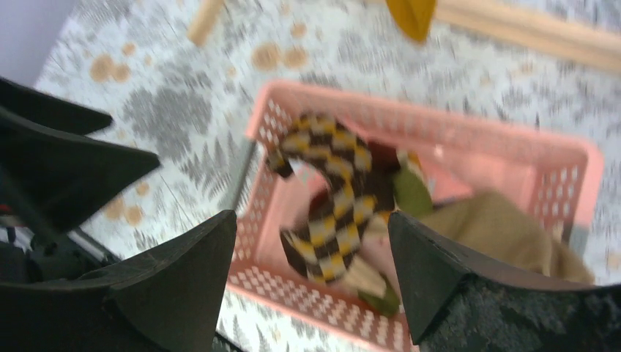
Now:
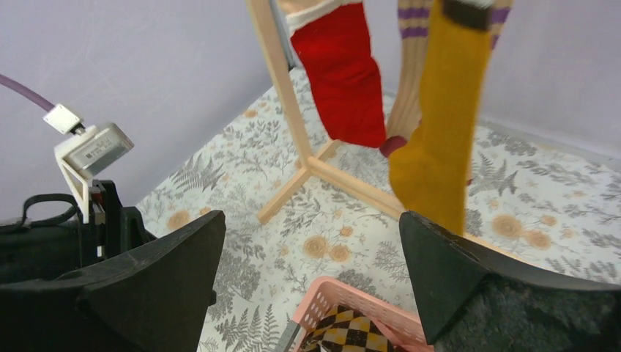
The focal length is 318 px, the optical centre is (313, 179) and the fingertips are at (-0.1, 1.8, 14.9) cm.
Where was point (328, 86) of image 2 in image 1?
out of view
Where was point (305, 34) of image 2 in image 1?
out of view
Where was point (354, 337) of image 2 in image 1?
[318, 140]
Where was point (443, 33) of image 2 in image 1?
out of view
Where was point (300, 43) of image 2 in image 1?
out of view
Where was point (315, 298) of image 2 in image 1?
[266, 108]
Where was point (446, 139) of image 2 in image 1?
out of view
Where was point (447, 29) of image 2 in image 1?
out of view
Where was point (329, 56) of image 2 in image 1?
out of view
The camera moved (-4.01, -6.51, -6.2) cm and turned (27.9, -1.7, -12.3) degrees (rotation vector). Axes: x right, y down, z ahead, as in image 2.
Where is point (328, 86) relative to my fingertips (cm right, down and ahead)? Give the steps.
In image 1: out of view, so can't triangulate
Estimated depth ≈ 35.3 cm
Right of the camera = (x - centre x) × depth / focal length = (328 - 313) × 35.3 / 318 = 1.7 cm
Down from the camera = (y - centre y) × depth / focal length = (86 - 179) × 35.3 / 318 = -10.3 cm
Offset = (right, down, depth) - fingertips = (1.7, -10.3, 35.3) - (-0.1, 1.8, 14.9) = (1.8, -12.1, 20.4) cm
Is that point where the fingertips would close? no
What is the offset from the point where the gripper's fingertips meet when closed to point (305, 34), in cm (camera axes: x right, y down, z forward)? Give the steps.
In image 1: out of view, so can't triangulate
Estimated depth ≈ 30.8 cm
Right of the camera = (x - centre x) × depth / focal length = (305 - 313) × 30.8 / 318 = -0.8 cm
Down from the camera = (y - centre y) × depth / focal length = (34 - 179) × 30.8 / 318 = -14.0 cm
Offset = (right, down, depth) - fingertips = (-0.8, -14.0, 30.8) - (-0.1, 1.8, 14.9) = (-0.7, -15.8, 15.9) cm
Is that point where the fingertips would close? no
